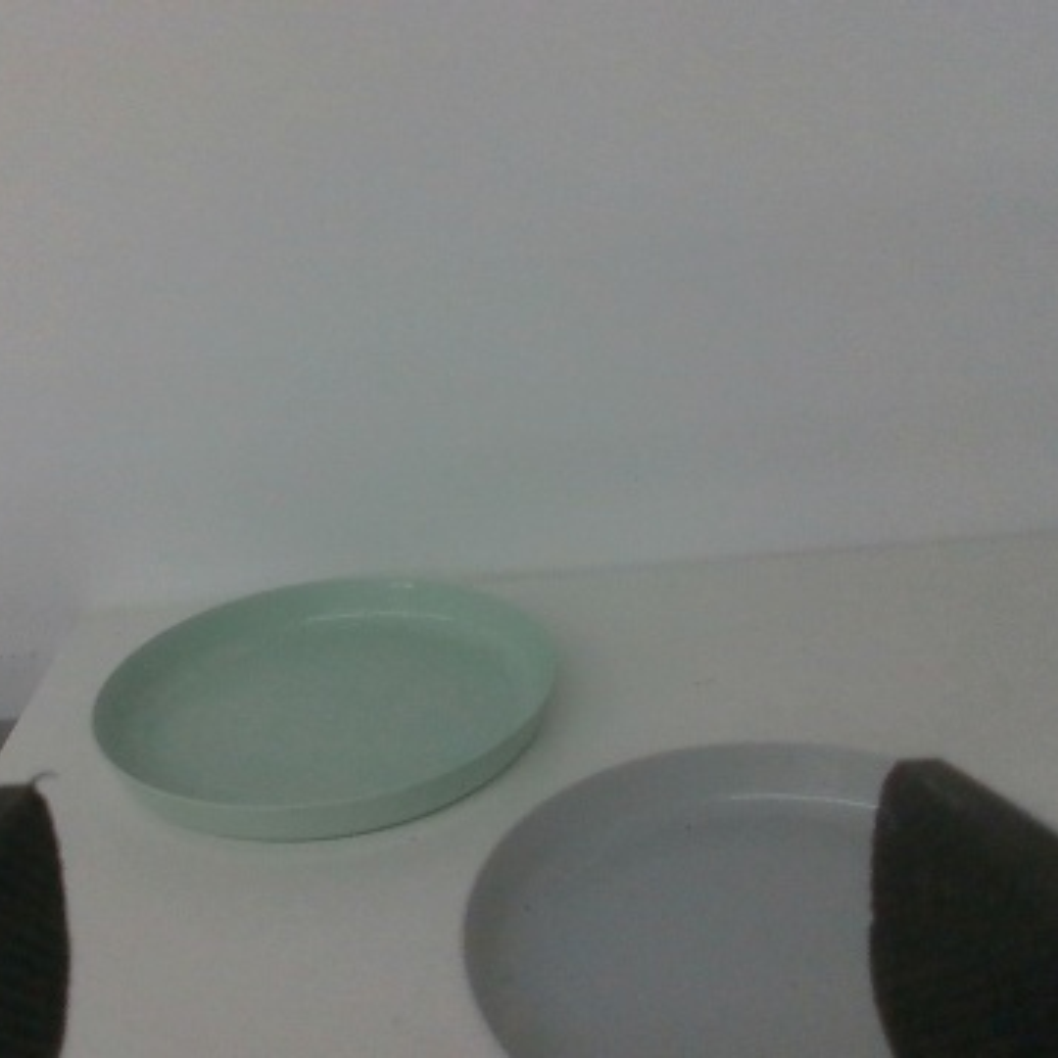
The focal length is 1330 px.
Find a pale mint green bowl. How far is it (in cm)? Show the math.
Pixel: (318, 709)
Edge pixels: (108, 753), (555, 663)
Apparent span = √((555 - 108)² + (753 - 663)²) = 456 px
Real span ≈ 18.4 cm
Depth = focal length · real span / apparent span = 1330 · 18.4 / 456 = 53.7 cm
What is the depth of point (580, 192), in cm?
58.9
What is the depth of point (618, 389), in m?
0.625
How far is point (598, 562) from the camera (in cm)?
66.1
